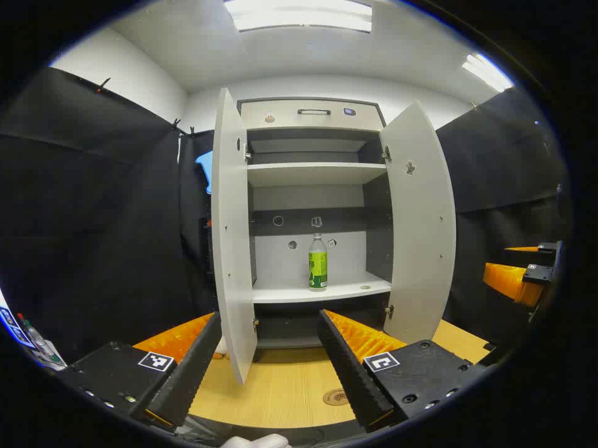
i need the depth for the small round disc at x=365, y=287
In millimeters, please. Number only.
590

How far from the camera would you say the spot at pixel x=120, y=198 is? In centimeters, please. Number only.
60

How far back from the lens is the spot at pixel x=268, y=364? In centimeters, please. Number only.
45

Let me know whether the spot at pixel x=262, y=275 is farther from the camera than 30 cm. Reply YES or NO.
YES.

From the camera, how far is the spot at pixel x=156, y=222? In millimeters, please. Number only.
828

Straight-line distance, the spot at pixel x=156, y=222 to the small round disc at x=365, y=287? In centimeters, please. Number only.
98

